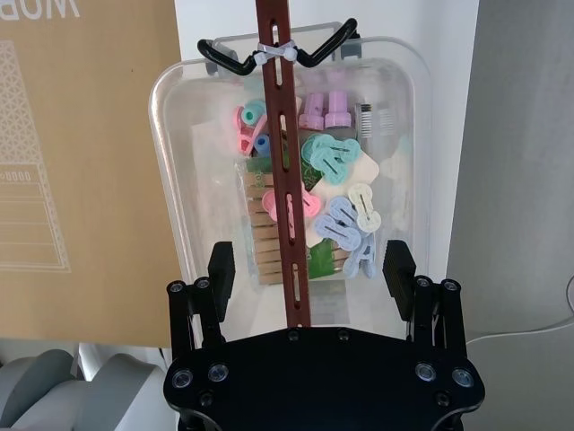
The point at 333,194 has a depth from the camera of 15 in.
A straight line from the point at 362,396 to the point at 18,338 would be 27 in long.
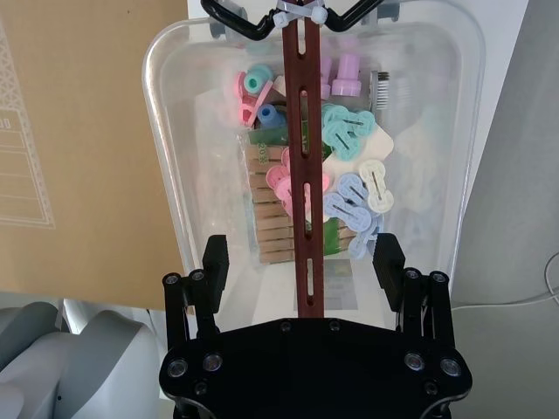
The point at 288,344 has a depth from the camera of 5 in.
A straight line from the point at 472,334 to the point at 411,340 would be 49 in long.
